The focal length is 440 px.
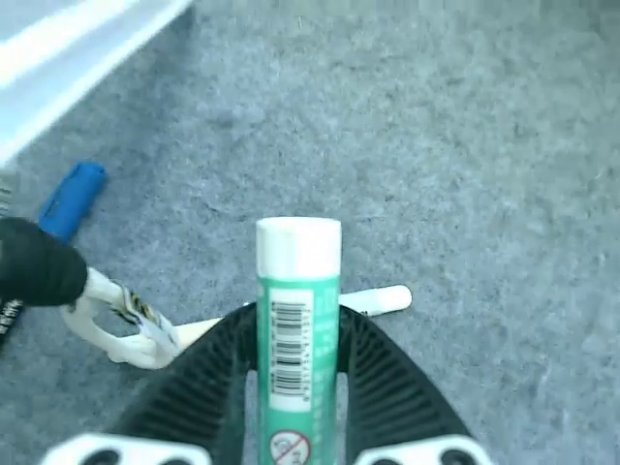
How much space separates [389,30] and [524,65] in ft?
0.22

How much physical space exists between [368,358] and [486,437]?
124 millimetres

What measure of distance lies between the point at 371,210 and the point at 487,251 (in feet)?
0.18

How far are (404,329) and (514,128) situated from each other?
0.11m

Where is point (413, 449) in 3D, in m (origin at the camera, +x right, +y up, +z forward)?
(0.016, -0.037, 0.076)

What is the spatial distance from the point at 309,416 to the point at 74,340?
0.496 feet

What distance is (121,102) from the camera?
21.7cm

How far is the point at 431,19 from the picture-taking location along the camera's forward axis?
21.1cm

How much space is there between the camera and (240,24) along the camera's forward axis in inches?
8.52

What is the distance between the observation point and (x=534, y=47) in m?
0.21

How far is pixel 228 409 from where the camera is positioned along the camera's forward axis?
87 mm

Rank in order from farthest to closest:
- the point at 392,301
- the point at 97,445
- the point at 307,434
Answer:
1. the point at 392,301
2. the point at 307,434
3. the point at 97,445

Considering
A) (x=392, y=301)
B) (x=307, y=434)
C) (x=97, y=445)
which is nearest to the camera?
(x=97, y=445)

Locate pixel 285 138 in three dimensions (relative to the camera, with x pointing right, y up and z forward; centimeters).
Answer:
(-1.7, 4.6, 21.0)

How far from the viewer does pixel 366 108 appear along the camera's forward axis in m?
0.21

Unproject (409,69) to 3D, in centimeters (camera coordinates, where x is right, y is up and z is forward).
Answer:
(4.2, 7.8, 21.0)

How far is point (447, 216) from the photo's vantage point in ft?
0.67

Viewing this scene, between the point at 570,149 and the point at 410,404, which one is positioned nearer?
the point at 410,404

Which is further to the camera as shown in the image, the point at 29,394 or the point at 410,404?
the point at 29,394

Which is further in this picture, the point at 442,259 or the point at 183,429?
the point at 442,259

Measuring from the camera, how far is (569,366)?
0.19 m

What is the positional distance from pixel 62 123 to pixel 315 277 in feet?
0.60

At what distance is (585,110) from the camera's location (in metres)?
0.20
